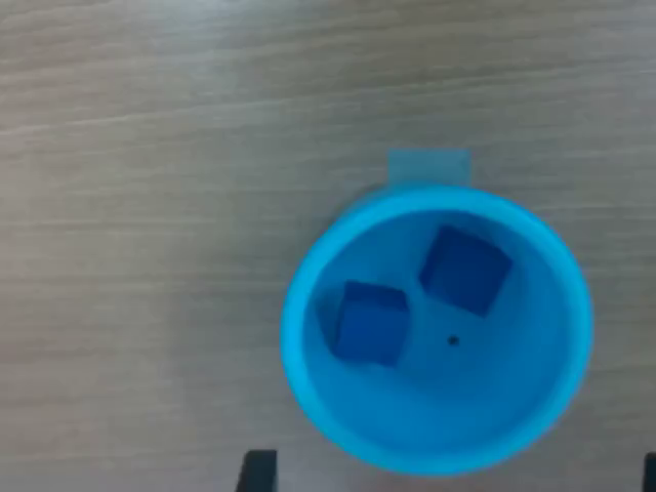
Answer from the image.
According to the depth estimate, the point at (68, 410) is twenty-nine centimetres from the camera.
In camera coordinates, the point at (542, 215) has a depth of twenty-six centimetres.
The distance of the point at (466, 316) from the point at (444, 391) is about three centimetres.
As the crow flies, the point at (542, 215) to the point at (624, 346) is seven centimetres.
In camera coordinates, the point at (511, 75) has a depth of twenty-five centimetres.
